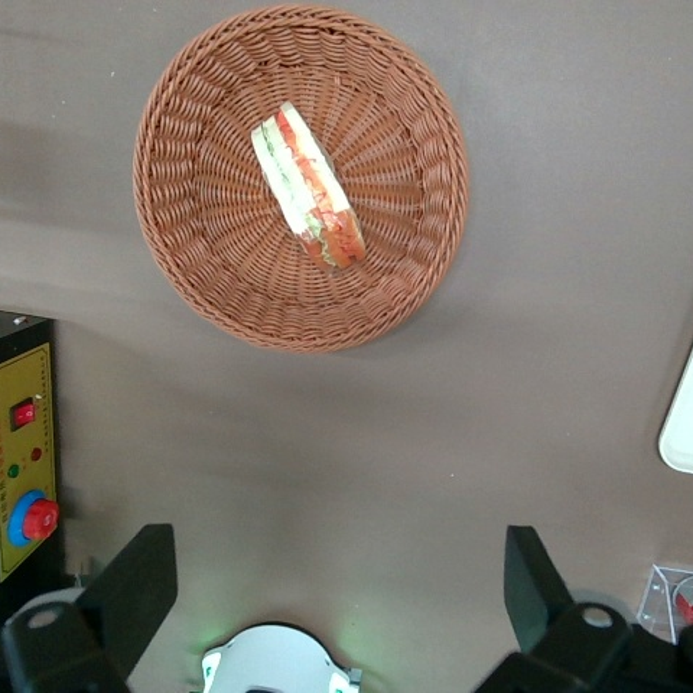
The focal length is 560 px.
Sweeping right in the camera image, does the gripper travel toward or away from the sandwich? away from
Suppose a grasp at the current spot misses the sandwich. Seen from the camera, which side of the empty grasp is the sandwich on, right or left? left
